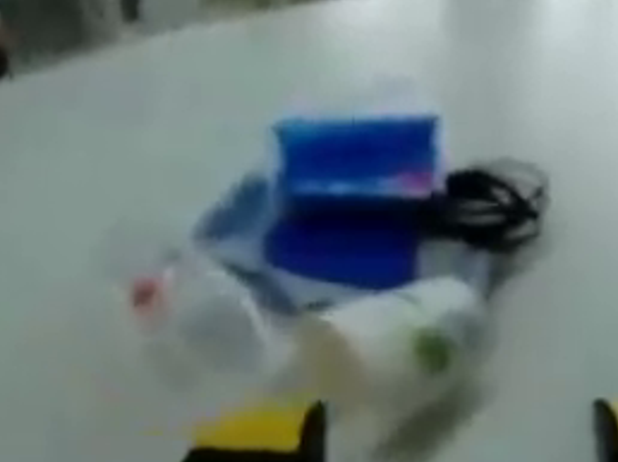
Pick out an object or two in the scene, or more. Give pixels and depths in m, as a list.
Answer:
- blue box (355, 161): 0.379 m

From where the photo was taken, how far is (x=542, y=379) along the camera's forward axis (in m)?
0.256

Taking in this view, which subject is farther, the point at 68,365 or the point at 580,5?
the point at 580,5

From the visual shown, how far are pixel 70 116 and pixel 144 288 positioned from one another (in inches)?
19.05

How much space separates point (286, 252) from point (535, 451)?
21.0cm

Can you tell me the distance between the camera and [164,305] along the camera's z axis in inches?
10.88

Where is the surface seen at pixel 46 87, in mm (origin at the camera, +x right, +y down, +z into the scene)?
(-479, -232, 788)

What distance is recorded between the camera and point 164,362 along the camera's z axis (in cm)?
30.1

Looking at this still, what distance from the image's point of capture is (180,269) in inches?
11.38

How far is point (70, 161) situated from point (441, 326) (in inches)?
18.70

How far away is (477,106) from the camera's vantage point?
0.567m

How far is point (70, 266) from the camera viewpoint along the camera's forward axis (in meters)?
0.385

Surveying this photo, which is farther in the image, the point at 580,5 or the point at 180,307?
the point at 580,5

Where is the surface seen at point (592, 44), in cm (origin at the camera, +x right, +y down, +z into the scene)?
(50.3, -34.4, 77.4)

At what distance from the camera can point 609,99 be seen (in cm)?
56.6

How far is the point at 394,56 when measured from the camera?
0.735 metres

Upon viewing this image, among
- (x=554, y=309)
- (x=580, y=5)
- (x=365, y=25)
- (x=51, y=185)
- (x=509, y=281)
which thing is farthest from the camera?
(x=580, y=5)

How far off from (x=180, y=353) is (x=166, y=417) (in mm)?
48
